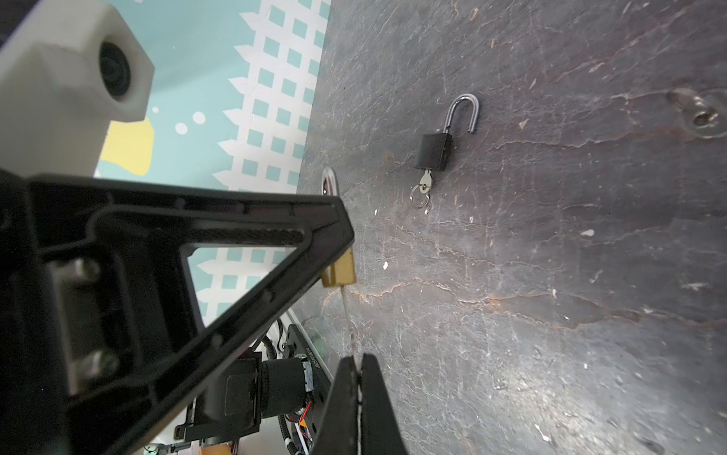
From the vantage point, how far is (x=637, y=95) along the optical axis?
5.32 inches

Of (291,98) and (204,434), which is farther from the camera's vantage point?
(291,98)

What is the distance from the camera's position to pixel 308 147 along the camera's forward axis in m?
0.54

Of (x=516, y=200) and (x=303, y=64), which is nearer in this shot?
(x=516, y=200)

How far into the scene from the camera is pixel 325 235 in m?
0.09

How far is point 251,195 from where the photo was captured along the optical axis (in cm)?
8.3

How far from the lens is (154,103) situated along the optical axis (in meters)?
0.49

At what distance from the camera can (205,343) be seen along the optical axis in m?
0.07

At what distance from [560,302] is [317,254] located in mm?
143

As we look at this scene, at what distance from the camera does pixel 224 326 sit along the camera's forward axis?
7.2 cm

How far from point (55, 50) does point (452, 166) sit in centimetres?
22.4

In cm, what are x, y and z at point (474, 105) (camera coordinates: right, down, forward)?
(8.5, -8.8, 21.1)

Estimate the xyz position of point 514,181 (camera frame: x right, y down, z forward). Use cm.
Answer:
(9.9, -2.9, 18.3)

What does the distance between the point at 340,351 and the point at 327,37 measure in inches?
20.54

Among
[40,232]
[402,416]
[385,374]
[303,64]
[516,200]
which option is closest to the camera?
[40,232]

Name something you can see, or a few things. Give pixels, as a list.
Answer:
- key (347, 320)

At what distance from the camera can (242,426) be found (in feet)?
0.97
